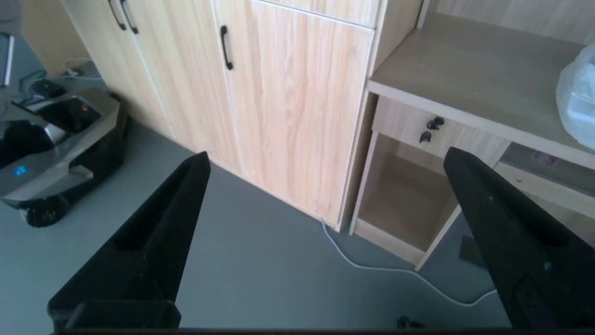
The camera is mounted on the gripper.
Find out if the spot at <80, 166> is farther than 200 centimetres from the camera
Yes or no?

No

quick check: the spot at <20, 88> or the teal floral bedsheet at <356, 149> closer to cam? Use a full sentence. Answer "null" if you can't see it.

null

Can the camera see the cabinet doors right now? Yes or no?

Yes

